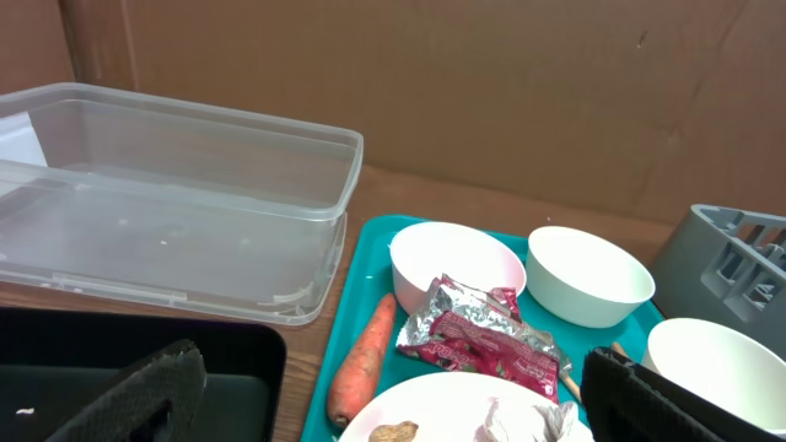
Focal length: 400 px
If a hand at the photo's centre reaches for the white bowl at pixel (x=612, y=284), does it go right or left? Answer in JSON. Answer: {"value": "right"}
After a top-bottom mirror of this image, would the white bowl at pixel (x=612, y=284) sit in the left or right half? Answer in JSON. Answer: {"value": "right"}
